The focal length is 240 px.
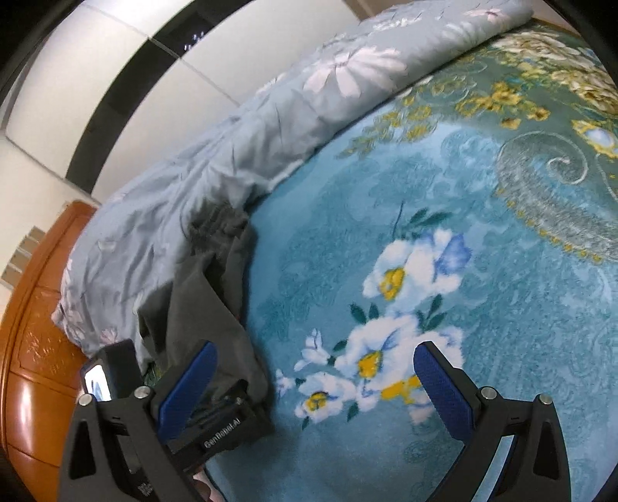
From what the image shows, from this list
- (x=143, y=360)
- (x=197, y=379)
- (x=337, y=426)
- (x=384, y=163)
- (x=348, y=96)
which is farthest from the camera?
(x=143, y=360)

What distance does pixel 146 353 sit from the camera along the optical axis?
1.513ft

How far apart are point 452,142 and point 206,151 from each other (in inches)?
23.36

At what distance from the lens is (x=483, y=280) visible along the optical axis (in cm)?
15.6

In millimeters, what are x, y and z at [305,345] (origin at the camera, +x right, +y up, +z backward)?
(-8, -77, -244)

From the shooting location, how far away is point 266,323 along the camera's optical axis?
0.960 feet

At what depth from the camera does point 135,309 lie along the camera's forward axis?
0.479m

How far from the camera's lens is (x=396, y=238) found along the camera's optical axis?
0.224 metres

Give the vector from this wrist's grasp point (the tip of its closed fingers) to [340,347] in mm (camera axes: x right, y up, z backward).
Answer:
(25, -35, -89)

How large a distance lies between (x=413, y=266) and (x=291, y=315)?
146mm

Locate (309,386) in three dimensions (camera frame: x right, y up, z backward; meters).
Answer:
(-0.004, -0.115, -0.221)

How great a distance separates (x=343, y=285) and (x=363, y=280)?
2.2 cm

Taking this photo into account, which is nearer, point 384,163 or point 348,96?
point 384,163

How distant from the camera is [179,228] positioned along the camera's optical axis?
1.351 feet

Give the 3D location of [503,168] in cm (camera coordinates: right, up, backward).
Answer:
(19.3, 10.5, -16.8)

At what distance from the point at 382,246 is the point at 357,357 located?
0.360ft

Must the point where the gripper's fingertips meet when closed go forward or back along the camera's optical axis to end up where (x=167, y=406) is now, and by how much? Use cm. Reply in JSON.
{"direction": "back", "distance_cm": 6.7}

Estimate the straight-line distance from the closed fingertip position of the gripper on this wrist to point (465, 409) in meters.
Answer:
0.087

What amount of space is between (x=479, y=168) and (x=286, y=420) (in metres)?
0.336

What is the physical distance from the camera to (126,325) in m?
0.473

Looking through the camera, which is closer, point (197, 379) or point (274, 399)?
point (197, 379)

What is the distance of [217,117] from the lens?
1109mm

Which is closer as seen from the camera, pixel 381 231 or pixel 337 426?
pixel 337 426

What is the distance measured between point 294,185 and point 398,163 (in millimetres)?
181

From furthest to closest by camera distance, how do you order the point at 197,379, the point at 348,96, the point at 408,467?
the point at 348,96 → the point at 408,467 → the point at 197,379

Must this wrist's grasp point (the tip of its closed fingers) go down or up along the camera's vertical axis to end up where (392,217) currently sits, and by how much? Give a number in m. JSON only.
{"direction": "up", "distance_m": 0.093}

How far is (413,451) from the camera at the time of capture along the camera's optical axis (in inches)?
5.31
